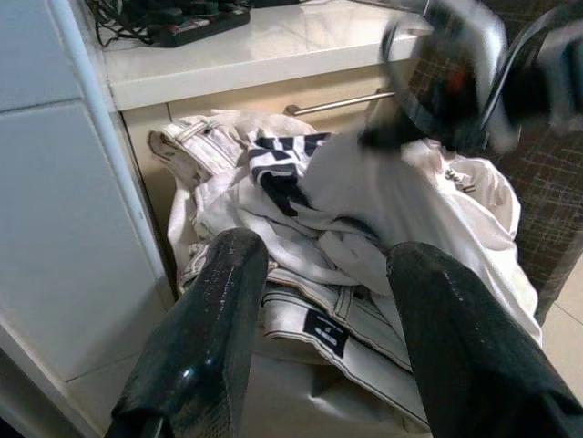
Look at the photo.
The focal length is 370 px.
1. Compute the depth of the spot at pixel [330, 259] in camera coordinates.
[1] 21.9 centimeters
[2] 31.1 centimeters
2
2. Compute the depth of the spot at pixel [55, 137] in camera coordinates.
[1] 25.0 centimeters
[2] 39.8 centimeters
1
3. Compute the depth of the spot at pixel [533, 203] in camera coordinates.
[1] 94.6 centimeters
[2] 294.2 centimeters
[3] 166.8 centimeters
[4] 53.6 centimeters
4
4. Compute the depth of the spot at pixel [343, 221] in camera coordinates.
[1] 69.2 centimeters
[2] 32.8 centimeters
2
